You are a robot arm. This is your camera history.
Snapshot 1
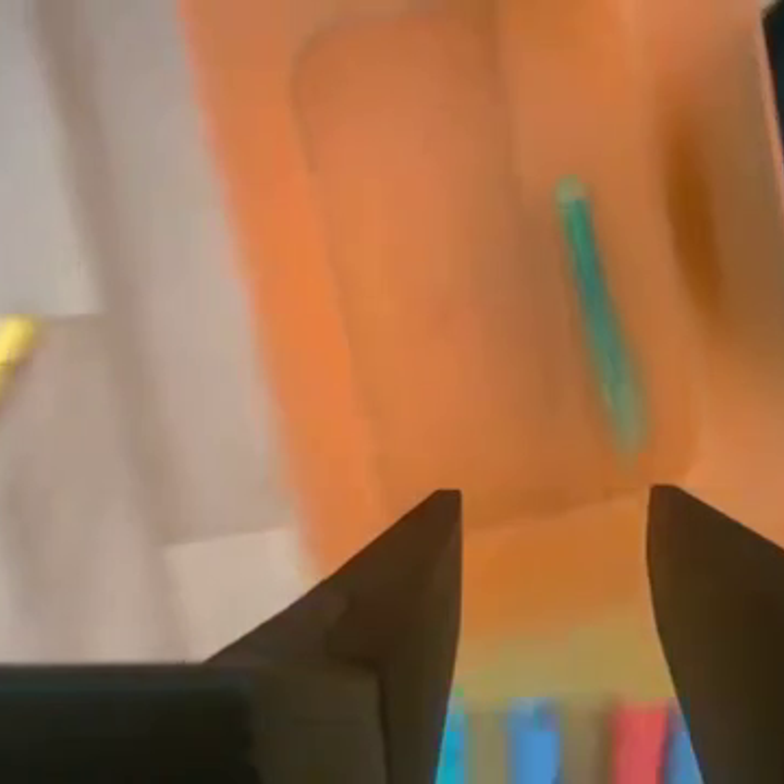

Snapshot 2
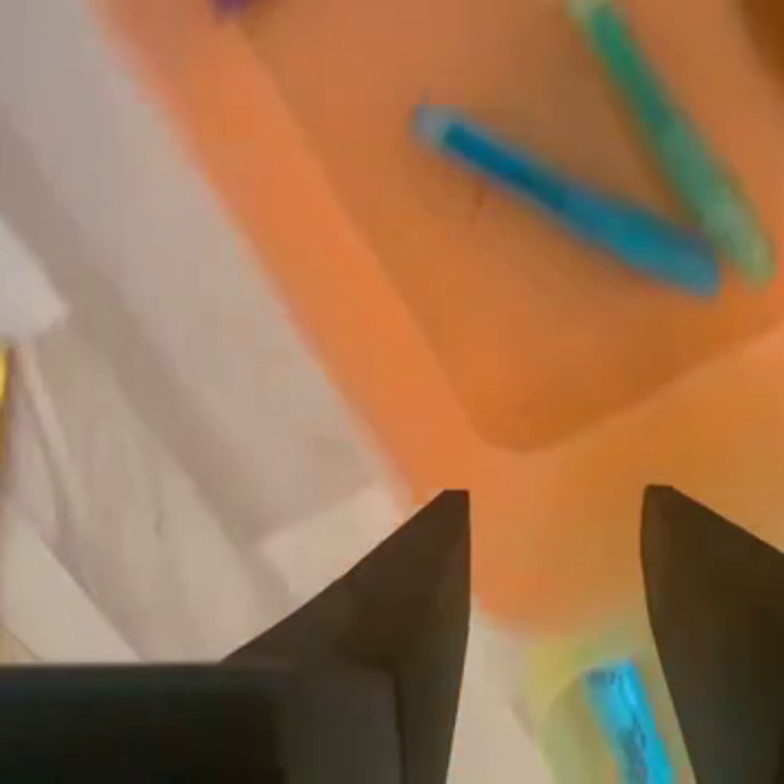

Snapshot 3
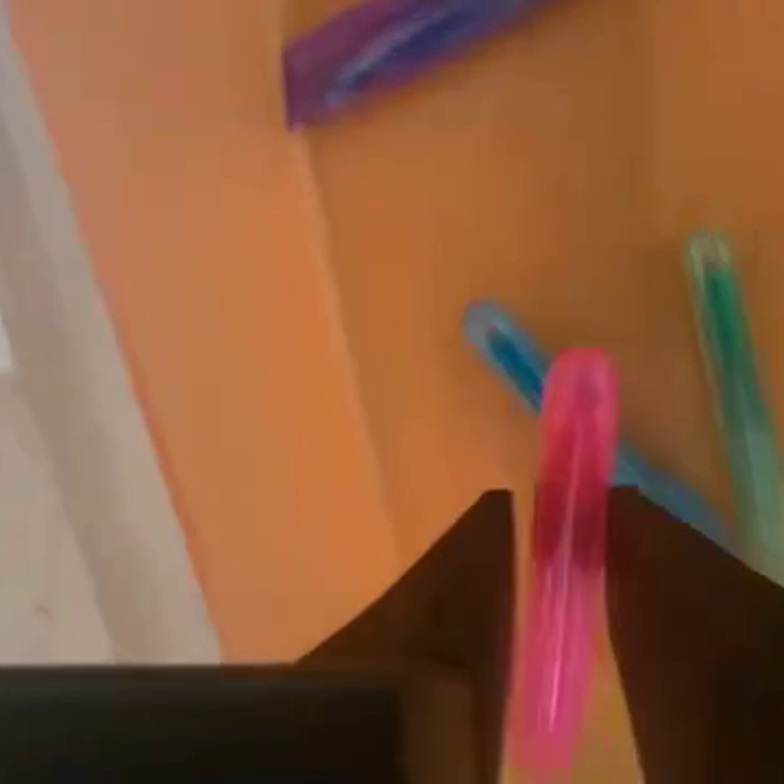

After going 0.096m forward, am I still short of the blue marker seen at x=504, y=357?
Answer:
no
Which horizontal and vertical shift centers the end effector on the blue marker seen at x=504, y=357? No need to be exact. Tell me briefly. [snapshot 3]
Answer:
0.01m to the left and 0.01m up in the tool frame.
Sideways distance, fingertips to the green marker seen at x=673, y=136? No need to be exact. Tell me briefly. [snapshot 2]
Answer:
Maybe 0.03m to the right.
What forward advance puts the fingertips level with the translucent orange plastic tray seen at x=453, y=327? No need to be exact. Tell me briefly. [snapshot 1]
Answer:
About 0.13m.
